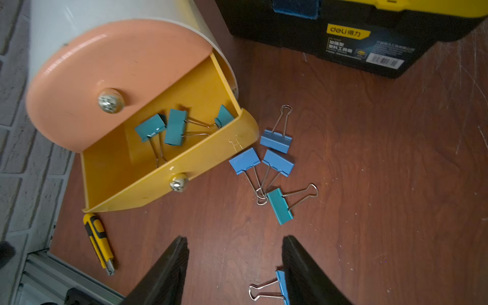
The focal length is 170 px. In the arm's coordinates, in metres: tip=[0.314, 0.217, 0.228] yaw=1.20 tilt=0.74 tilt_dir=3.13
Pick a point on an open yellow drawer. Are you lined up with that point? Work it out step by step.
Open yellow drawer: pixel (132, 192)
Where the gripper would land if lowered vertically: (274, 210)
Error right in the image: about -0.146 m
Error up in the image: about 0.027 m
Image right, in the arm's axes = (cos(yaw), sin(yaw)) = (cos(1.20), sin(1.20)) = (0.362, 0.932)
Image up, in the arm's axes = (-sin(yaw), cos(yaw)) = (-0.932, 0.362)
Move = error right * image right + error up * image up = -0.146 * (0.362, 0.932) + 0.027 * (-0.932, 0.362) = (-0.078, -0.126) m
Goal = tip + move = (0.314, 0.217) + (-0.078, -0.126) = (0.236, 0.091) m
Distance to move = sqrt((-0.078)^2 + (-0.126)^2) = 0.148 m
Lined up (within 0.02 m)? 0.148 >= 0.02, so no
